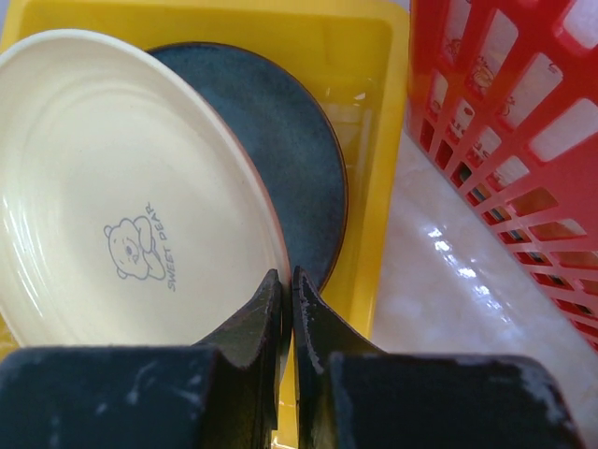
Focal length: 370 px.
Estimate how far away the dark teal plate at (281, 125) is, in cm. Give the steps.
Real size ≈ 15.5 cm
Opposite edges: (210, 43), (341, 241)
Size in pixels = √((341 − 210)² + (241 − 43)²) = 237 px
Depth = focal length × real size / size in pixels = 370 × 15.5 / 237 = 24.2 cm
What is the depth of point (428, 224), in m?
0.242
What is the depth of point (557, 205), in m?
0.132
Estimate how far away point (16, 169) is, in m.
0.195
